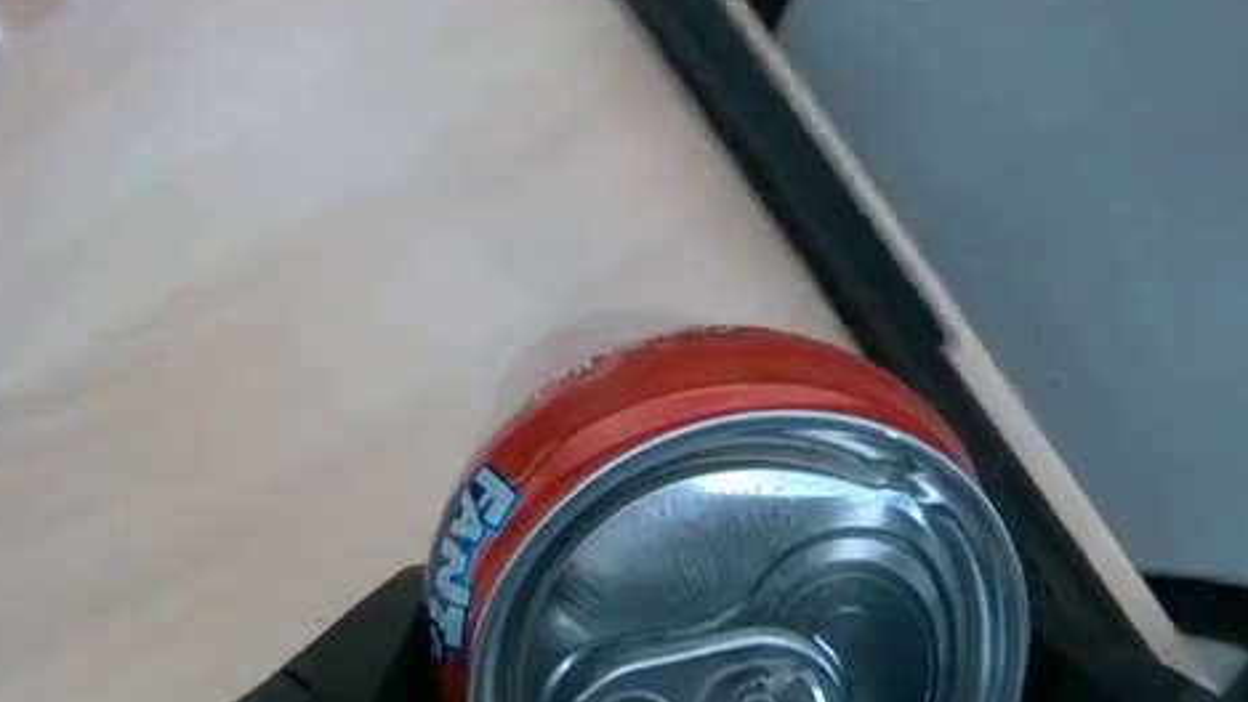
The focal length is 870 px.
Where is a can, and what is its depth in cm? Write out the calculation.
Location: (730, 596)
Edges: (432, 632), (1025, 632)
Size in pixels = 1025 - 432 = 593 px
Real size: about 6.1 cm
Distance = focal length * real size / size in pixels = 870 * 6.1 / 593 = 8.9 cm
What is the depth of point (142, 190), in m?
0.218
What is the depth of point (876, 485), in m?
0.086
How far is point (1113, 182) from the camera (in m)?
0.977
